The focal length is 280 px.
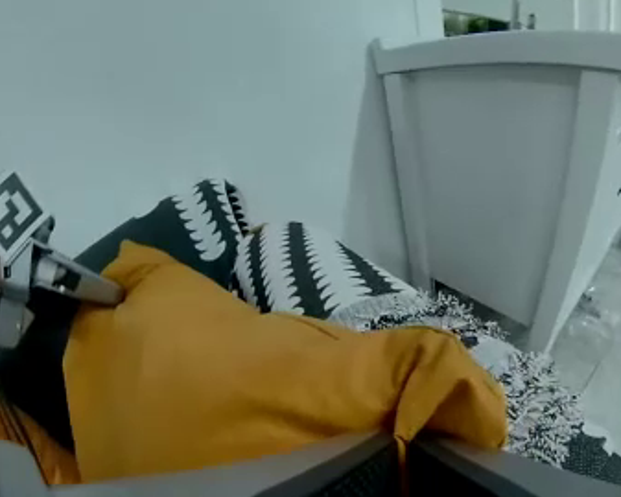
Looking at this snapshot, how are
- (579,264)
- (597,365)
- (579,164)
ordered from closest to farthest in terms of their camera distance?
(579,164)
(579,264)
(597,365)

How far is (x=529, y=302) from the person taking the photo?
474mm

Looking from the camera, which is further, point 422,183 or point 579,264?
point 422,183

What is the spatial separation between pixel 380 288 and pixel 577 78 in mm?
389

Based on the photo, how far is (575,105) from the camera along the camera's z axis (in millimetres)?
260

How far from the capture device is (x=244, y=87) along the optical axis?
0.494m

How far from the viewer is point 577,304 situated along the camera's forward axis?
0.627 m

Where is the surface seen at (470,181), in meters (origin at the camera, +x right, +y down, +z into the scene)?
(0.310, -0.148, 0.501)

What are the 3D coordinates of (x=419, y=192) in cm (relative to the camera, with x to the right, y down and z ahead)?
(25.5, -14.5, 65.1)

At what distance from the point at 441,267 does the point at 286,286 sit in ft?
1.827

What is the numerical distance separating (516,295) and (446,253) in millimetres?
217

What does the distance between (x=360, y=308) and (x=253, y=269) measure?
0.206m

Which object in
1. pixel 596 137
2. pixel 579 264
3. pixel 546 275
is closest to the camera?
pixel 596 137

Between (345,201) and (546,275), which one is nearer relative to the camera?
(546,275)

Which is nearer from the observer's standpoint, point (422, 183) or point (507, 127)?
point (507, 127)

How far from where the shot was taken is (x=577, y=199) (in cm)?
30.3

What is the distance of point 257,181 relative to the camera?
560mm

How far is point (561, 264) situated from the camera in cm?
35.8

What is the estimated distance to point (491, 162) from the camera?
1.440ft

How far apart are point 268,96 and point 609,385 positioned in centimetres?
106.2

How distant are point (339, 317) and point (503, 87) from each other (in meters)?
0.434

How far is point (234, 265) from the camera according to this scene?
1.531 ft

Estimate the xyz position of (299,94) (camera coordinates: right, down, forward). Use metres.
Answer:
(-0.034, -0.292, 0.536)
